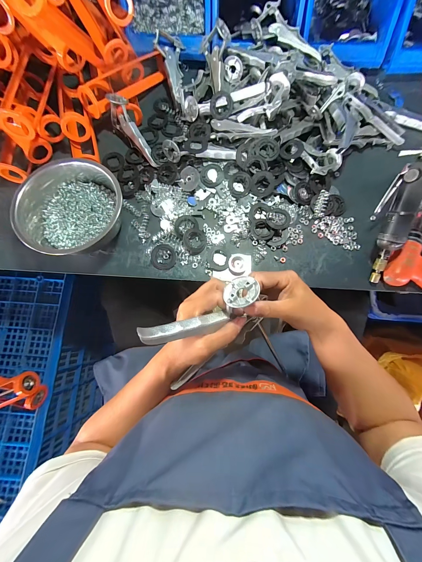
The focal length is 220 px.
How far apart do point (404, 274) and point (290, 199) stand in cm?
24.9

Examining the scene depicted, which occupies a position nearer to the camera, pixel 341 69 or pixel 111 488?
pixel 111 488

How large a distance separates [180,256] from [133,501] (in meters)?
0.342

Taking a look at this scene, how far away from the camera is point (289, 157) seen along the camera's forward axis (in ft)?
1.522

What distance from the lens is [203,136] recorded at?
18.63 inches

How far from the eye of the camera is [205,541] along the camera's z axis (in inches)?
6.27

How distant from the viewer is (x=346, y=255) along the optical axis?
443mm

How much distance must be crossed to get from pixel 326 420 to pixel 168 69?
0.720 meters

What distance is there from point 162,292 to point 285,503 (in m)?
0.415

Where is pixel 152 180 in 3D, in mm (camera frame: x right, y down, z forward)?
(-125, -215, 473)

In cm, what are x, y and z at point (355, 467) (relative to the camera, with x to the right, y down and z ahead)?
(13.3, 17.2, 20.5)

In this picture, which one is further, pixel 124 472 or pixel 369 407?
pixel 369 407

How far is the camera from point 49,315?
24.24 inches

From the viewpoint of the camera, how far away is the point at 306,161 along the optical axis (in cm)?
45.8

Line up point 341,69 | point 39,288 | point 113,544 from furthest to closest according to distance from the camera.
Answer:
point 39,288 > point 341,69 > point 113,544

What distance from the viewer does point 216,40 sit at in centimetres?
50.9

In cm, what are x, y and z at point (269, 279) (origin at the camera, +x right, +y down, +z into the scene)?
(7.7, -0.2, 29.0)

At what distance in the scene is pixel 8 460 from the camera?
53.8 centimetres

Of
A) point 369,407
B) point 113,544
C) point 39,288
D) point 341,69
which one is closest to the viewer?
point 113,544

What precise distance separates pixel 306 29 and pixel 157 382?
77.7 centimetres

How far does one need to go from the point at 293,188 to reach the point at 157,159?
296mm

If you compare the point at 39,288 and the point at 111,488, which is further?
the point at 39,288

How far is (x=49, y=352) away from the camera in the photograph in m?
0.590
